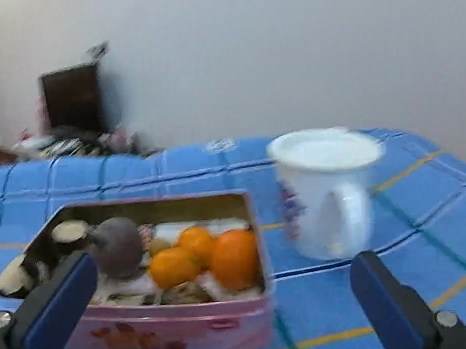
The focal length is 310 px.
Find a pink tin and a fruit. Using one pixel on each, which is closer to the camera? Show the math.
Pink tin: pixel (220, 327), depth ≈ 17.3 cm
Fruit: pixel (235, 256), depth ≈ 22.4 cm
Compare the depths: 17.3 < 22.4
Closer to the camera: pink tin
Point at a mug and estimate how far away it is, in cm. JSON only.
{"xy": [321, 165], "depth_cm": 22.8}
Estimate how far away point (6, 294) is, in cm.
16.6
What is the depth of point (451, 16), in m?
0.76
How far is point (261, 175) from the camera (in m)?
0.36
